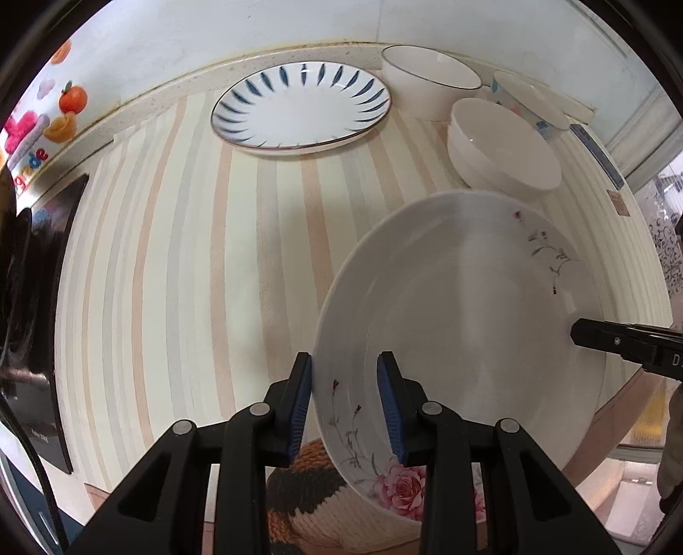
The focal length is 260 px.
how far away is the point at <153, 286> from the camera in this shot
In inches, please. Answer in JSON.

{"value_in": 6.4}

Work out whether the point at <490, 316> or the point at <402, 458> is the more distant one. Answer in JSON.

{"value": "point at <490, 316>"}

Could you figure out which of the point at <439, 376> and the point at <410, 101> is farther away? Answer in JSON.

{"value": "point at <410, 101>"}

Measure how far the point at <493, 357> and the point at <402, 458> are from each other. In inches, please. Answer in JSON.

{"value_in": 4.4}

